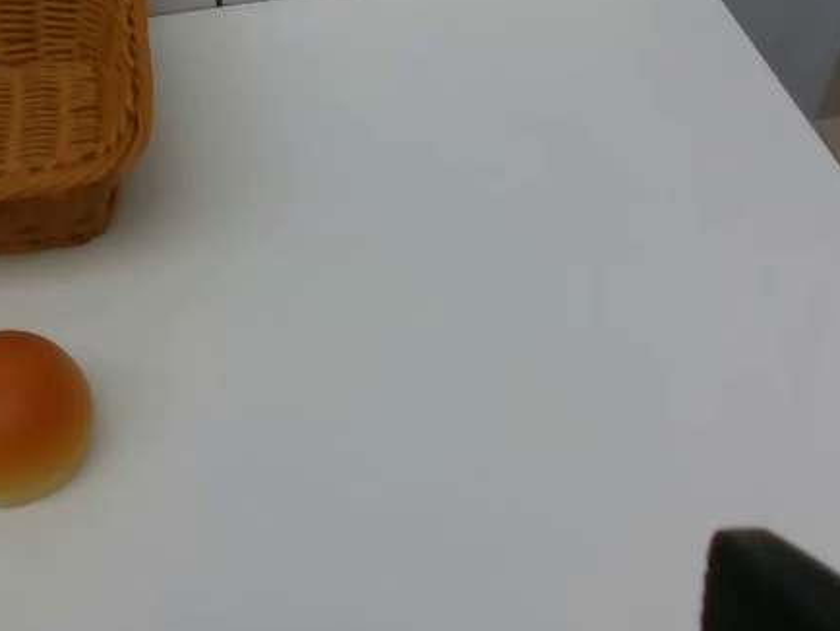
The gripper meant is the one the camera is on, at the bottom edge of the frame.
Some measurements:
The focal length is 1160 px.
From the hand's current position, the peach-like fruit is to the left.
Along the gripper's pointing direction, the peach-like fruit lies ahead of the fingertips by 27.5 cm.
